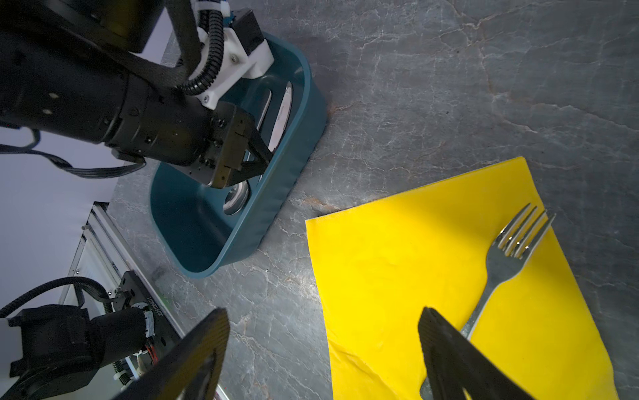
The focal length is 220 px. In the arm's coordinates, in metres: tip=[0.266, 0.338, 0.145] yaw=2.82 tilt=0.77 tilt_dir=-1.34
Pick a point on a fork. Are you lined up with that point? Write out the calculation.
Fork: pixel (501, 263)
Spot straight below the gripper: (384, 272)
Error right in the image ≈ 0.089 m
Error up in the image ≈ 0.012 m
Image right, in the arm's axes = (cos(yaw), sin(yaw)) = (cos(2.82), sin(2.82)) = (-0.949, 0.316)
Image up, in the arm's axes = (-sin(yaw), cos(yaw)) = (-0.316, -0.949)
Move = error right · image right + error up · image up = 0.089 · (-0.949, 0.316) + 0.012 · (-0.316, -0.949) = (-0.088, 0.017) m
New position = tip + move = (0.266, 0.338) + (-0.088, 0.017) = (0.178, 0.355) m
Length of the move = √((-0.088)² + 0.017²) = 0.090 m
Lined up (within 0.02 m)? 0.090 ≥ 0.02, so no
